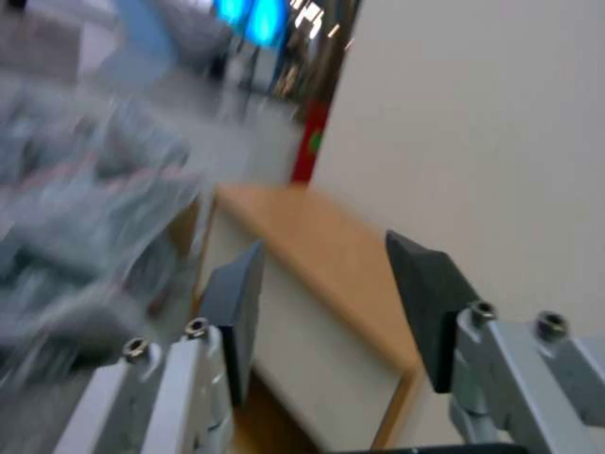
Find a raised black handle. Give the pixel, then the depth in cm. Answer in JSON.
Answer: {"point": null, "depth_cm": null}
